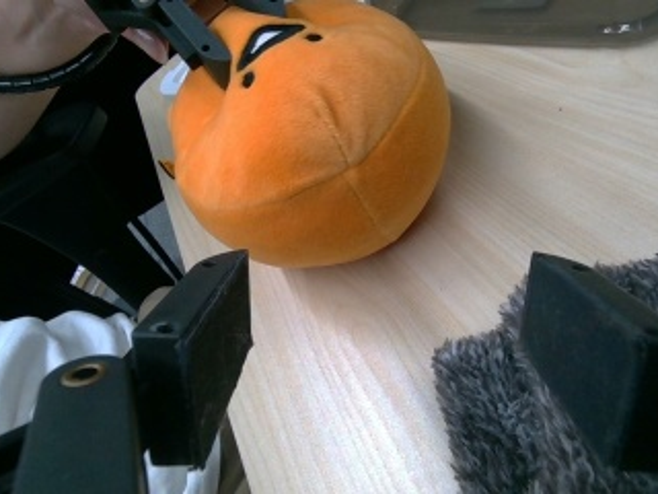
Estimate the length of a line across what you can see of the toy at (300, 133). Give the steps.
Physical size ≈ 12.0 cm
Endpoints: (171, 133), (447, 133)
Size in pixels = 447 - 171 = 276 px
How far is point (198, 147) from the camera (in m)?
0.176
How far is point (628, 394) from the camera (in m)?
0.064
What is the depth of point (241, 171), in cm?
15.8
